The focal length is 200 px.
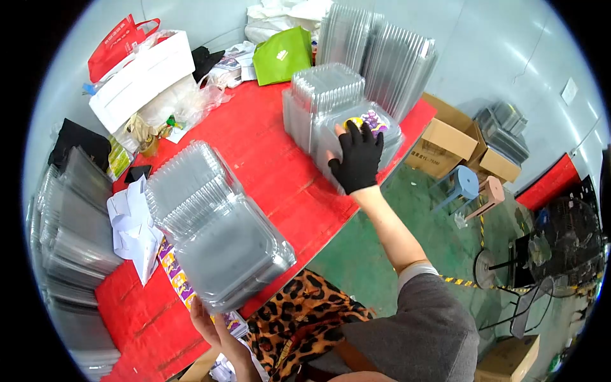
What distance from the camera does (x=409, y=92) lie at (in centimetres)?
57.7

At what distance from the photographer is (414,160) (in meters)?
1.807

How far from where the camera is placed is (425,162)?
5.774 feet

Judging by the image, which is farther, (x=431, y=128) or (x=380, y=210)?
(x=431, y=128)

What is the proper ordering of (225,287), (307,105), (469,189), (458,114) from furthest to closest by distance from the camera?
1. (458,114)
2. (469,189)
3. (307,105)
4. (225,287)

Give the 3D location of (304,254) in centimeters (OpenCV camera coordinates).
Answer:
(-3.5, 15.3, 47.1)

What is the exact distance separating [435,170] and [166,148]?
2222 millimetres

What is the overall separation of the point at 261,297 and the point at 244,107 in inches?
27.95

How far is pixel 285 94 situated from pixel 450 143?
1575mm

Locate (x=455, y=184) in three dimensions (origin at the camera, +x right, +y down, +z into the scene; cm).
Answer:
(116.8, -7.3, 136.4)

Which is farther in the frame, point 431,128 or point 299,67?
point 431,128

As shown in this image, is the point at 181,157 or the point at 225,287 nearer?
the point at 225,287

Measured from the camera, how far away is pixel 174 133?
635 millimetres

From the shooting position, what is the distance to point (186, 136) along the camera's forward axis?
64.1cm

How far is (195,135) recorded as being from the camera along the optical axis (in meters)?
0.644

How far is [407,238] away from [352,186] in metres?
0.169

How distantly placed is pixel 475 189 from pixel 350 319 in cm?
157.9

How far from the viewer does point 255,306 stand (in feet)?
1.294

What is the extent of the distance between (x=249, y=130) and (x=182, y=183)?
1.363 ft

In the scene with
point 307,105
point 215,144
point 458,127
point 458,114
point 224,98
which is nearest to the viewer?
point 307,105

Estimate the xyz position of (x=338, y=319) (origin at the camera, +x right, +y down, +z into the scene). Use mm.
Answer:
(59, 378, 495)

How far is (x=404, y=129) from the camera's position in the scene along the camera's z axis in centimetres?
70.1

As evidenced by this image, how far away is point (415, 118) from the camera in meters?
0.745
